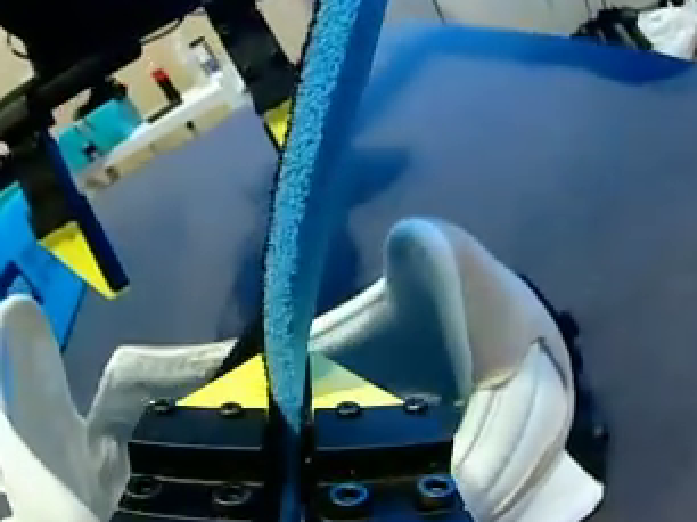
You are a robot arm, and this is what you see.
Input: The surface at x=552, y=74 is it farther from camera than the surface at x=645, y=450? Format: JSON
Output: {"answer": true}
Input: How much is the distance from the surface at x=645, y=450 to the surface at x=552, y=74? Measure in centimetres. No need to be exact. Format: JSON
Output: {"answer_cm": 39}
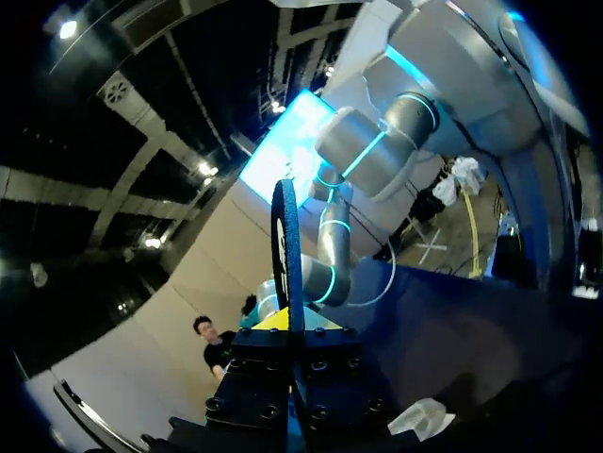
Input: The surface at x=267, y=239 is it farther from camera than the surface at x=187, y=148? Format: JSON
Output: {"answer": false}
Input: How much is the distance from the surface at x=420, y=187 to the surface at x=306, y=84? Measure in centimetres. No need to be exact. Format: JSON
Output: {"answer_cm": 487}
